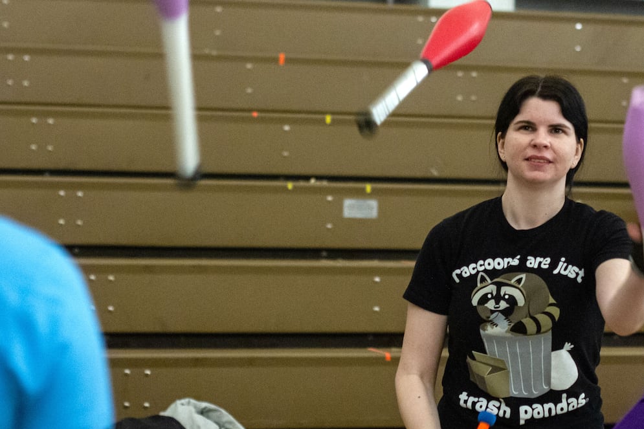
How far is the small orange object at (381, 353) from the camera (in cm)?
587.6
